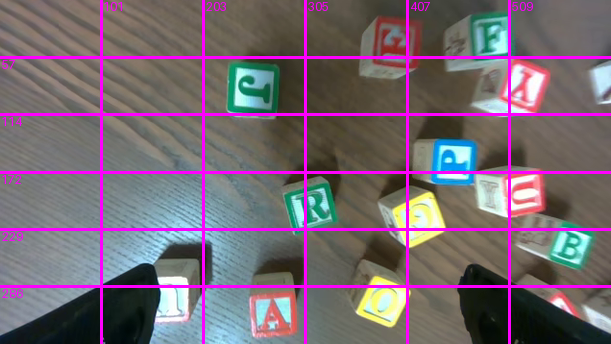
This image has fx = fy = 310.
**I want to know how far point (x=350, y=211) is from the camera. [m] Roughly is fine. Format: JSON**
{"value_m": 0.23}

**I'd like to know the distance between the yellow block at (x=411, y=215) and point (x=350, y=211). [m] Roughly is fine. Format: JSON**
{"value_m": 0.05}

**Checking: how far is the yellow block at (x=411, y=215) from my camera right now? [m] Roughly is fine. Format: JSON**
{"value_m": 0.21}

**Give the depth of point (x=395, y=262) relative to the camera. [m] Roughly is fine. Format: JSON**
{"value_m": 0.24}

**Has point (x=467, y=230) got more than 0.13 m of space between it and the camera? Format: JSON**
{"value": true}

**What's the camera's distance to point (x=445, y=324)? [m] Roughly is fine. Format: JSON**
{"value_m": 0.25}

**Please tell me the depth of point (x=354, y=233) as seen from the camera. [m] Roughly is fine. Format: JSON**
{"value_m": 0.23}

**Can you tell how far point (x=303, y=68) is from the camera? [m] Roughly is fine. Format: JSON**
{"value_m": 0.22}

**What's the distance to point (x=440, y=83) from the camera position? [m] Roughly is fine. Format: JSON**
{"value_m": 0.23}

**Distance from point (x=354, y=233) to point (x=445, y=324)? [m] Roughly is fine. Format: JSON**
{"value_m": 0.11}

